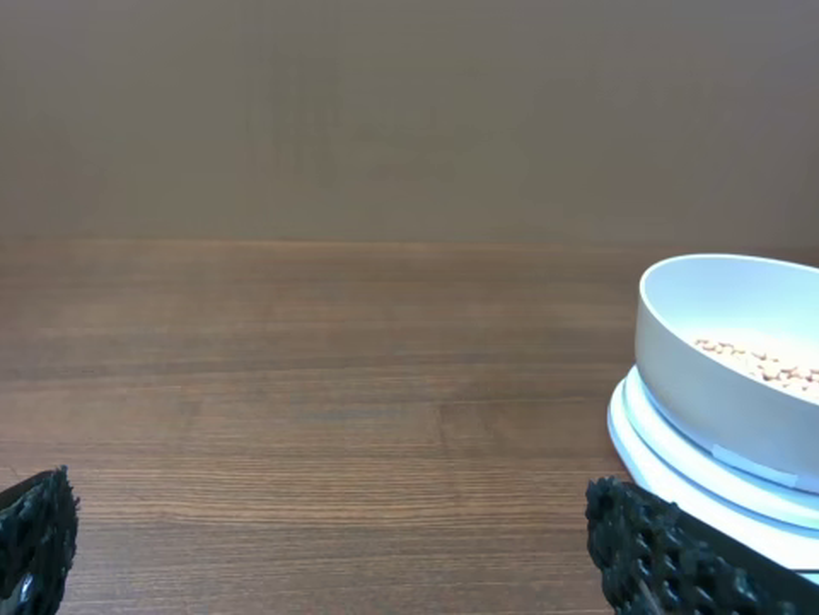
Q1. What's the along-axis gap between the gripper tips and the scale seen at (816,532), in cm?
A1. 12.2

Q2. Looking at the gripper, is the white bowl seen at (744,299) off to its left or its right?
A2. right

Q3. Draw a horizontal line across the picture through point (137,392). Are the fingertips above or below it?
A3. Below.

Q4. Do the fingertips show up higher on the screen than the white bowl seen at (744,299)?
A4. Nope.

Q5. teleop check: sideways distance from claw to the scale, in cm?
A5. right 22.9

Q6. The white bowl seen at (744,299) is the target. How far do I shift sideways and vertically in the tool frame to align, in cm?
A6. right 26.2, down 8.2

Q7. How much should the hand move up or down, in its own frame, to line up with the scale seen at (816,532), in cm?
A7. down 14.3

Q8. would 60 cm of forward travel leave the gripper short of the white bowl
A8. Nope.

